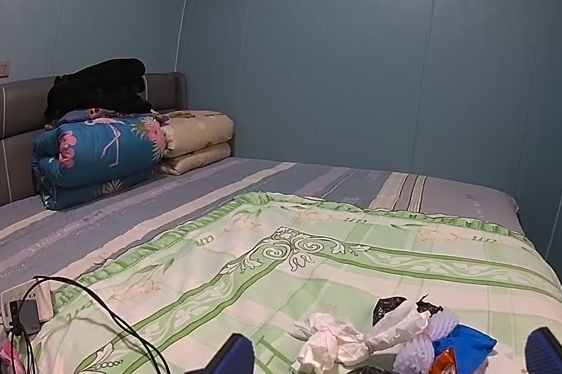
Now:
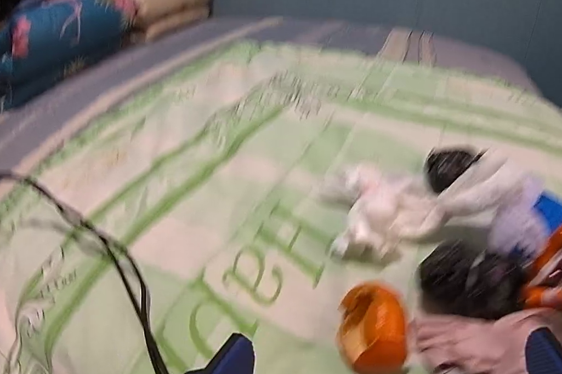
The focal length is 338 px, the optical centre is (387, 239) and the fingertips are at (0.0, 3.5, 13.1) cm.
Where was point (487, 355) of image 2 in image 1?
out of view
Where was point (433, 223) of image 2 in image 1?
[363, 352]
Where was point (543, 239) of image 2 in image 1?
[427, 362]
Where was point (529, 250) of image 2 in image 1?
[417, 370]
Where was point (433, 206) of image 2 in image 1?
[362, 341]
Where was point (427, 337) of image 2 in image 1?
out of view
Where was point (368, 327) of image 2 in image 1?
out of view
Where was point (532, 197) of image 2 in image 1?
[442, 331]
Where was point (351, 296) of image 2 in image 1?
out of view
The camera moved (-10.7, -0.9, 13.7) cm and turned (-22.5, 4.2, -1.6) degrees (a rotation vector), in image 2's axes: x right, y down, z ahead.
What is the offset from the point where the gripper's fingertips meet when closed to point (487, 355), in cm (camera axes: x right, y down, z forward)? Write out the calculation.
In image 1: out of view, so can't triangulate
Estimated depth ≈ 19.4 cm
Right of the camera ≈ 6.2 cm
Down from the camera ≈ 7.2 cm
Offset = (right, down, depth) - fingertips = (6.2, 7.2, 19.4) - (0.0, 3.5, 13.1) = (6.2, 3.7, 6.3) cm
Would closing now pinch that exact spot? no
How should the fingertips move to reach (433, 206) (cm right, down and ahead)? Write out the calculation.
In image 1: (362, 341)
Lens distortion: small
With the camera's turn undone = (362, 341) rotated by (22.5, -4.2, 1.6) degrees = (337, 204)
Disparity in x = 337 - 433 = -96 px
Pixels from centre = 337 - 387 = -50 px
Depth = (focal length · move right - pixels from centre · move ahead) / disparity = (338 · (-10.7) - (-50) · 13.7) / (-96) = (-3616.6 - (-685)) / (-96) = -2931.6 / (-96) = 30.5 cm
Right of the camera = (x - centre x) · depth / focal length = (433 - 387) · 30.5 / 338 = 4.2 cm
Down from the camera = (y - centre y) · depth / focal length = (206 - 239) · 30.5 / 338 = -3.0 cm
Offset = (right, down, depth) - fingertips = (4.2, -3.0, 30.5) - (0.0, 3.5, 13.1) = (4.2, -6.5, 17.4) cm
Would closing now pinch that exact spot? no
